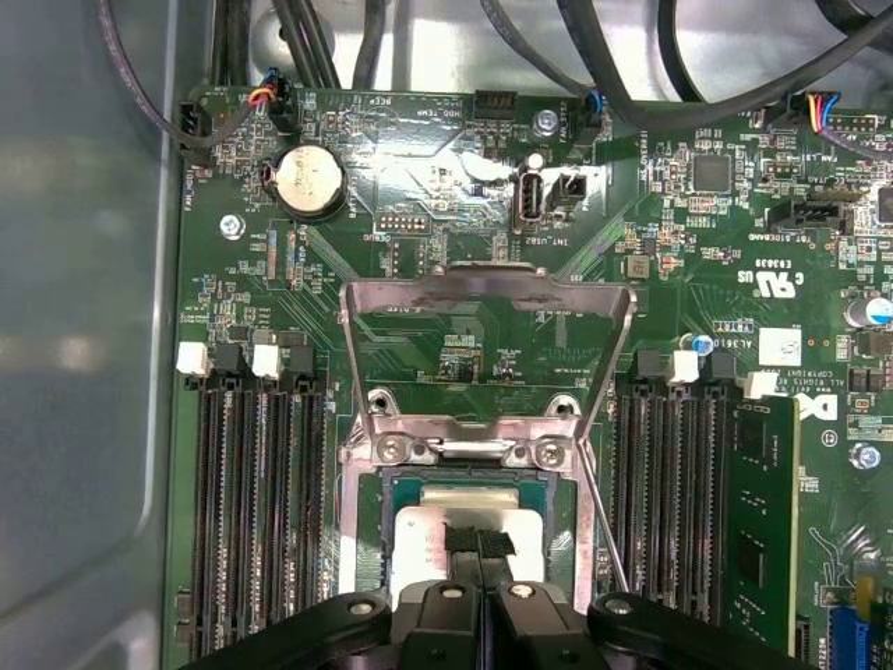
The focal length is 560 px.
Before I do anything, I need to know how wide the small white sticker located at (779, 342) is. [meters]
approximately 0.013 meters
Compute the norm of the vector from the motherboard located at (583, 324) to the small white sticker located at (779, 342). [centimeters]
approximately 6.1 centimeters
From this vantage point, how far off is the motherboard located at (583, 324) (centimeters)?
approximately 17.0 centimeters
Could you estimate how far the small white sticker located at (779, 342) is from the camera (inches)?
approximately 6.7 inches
